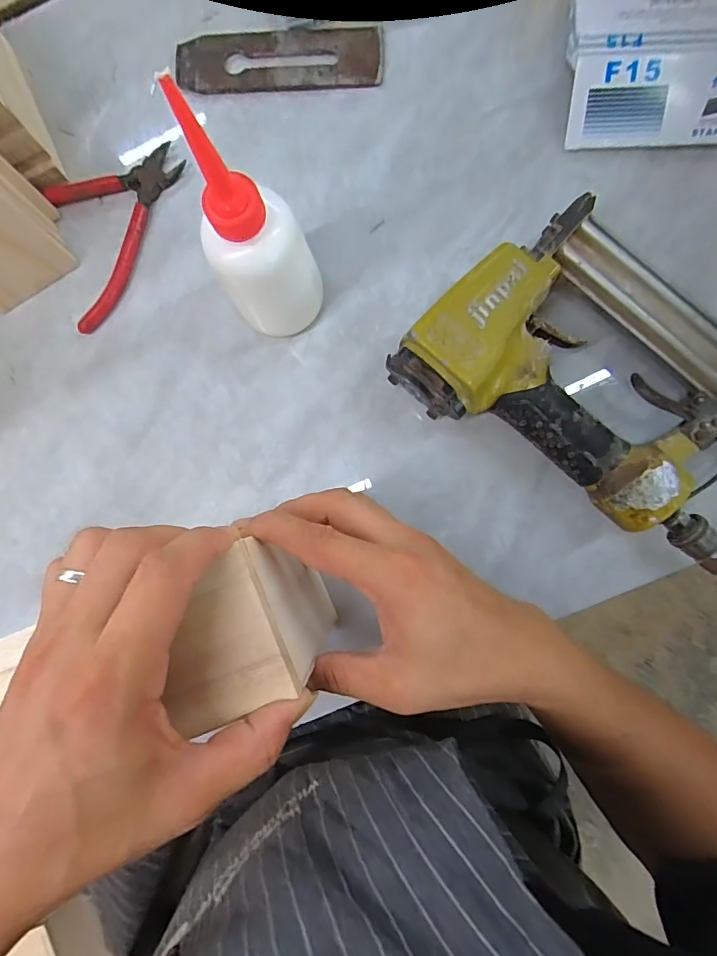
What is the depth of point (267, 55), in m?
0.35
